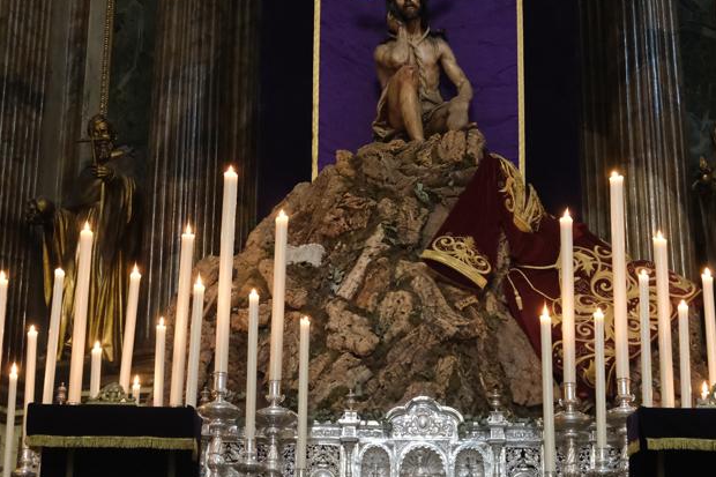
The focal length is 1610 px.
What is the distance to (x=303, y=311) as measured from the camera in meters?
8.64

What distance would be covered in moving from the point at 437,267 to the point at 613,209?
8.17 feet

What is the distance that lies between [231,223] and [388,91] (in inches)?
202

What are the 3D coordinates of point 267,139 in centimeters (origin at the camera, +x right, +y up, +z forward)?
(-69, 75, 1221)

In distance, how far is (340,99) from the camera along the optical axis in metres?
12.3

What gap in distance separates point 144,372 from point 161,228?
126 centimetres

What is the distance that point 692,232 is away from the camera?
12244 mm

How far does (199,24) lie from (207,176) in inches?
48.6

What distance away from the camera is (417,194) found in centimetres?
933

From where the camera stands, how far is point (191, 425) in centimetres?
578

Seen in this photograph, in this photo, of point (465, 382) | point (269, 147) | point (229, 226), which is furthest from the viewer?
point (269, 147)

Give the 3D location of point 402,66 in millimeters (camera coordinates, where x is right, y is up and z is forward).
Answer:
(320, 1240, 11606)

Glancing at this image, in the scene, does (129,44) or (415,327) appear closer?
(415,327)

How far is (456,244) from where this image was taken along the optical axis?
875 cm

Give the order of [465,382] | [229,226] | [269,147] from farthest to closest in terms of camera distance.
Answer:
[269,147] → [465,382] → [229,226]

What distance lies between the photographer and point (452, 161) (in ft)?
31.6

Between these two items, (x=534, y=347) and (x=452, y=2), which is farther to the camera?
(x=452, y=2)

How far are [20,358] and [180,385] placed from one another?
242 inches

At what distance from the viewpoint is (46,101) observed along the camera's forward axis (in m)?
13.4

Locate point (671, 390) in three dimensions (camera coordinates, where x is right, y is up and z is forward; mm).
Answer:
(1203, -585, 6230)

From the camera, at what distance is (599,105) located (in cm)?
1316

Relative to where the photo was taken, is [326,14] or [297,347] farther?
[326,14]

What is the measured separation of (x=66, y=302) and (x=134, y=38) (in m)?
2.98
